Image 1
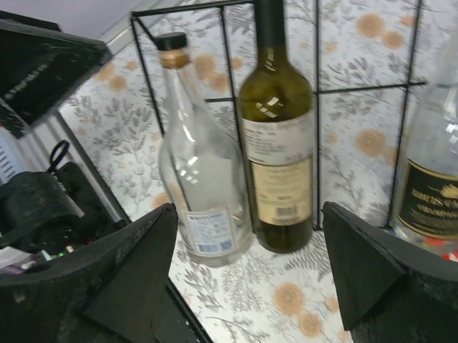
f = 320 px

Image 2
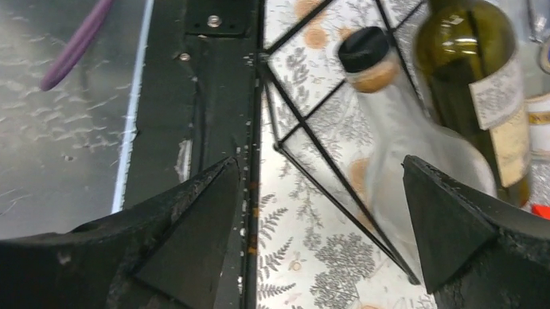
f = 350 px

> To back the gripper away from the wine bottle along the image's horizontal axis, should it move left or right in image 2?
left
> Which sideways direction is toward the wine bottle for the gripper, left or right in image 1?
right
